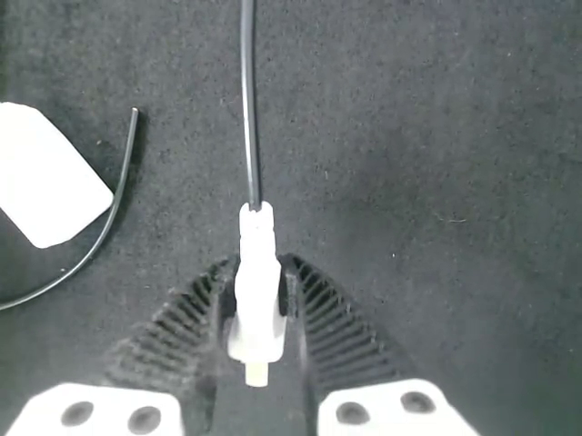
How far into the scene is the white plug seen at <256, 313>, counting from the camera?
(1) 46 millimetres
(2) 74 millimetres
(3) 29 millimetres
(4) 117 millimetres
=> 4
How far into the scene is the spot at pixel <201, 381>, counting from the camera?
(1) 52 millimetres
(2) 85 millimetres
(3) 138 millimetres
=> 2
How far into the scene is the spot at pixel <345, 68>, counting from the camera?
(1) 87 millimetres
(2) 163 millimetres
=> 2
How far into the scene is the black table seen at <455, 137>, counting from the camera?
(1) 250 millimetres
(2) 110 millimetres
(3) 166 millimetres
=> 3
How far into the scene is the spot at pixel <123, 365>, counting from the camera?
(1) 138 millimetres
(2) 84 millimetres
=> 2
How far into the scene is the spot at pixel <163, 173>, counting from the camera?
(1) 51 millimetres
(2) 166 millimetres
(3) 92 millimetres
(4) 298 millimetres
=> 2
